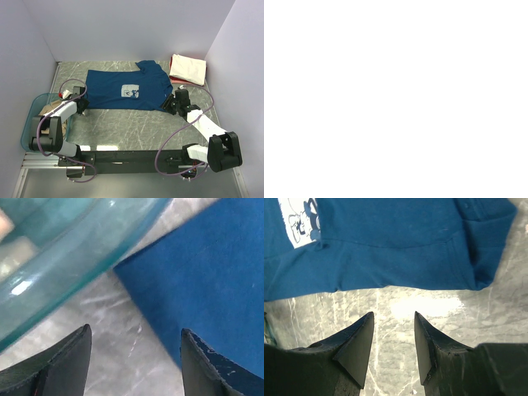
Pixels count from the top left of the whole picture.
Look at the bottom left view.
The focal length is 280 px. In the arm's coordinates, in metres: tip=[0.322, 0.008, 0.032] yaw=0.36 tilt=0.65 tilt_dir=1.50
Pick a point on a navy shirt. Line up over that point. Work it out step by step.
Navy shirt: at (262, 284)
Spot straight below the gripper: (126, 319)
Error right in the picture ≈ 0.089 m
Error up in the picture ≈ 0.017 m
Picture right, in the arm's axes = (cos(yaw), sin(yaw)) = (cos(0.36), sin(0.36)) = (0.936, 0.352)
Picture up, in the arm's axes = (-sin(yaw), cos(yaw)) = (-0.352, 0.936)
Move = error right × picture right + error up × picture up = 0.089 × (0.936, 0.352) + 0.017 × (-0.352, 0.936) = (0.077, 0.047) m
New position = tip + move = (0.322, 0.008) + (0.077, 0.047) = (0.399, 0.055) m
Distance to move = √(0.077² + 0.047²) = 0.090 m
Lined up before the move (within 0.02 m)? 0.090 ≥ 0.02, so no
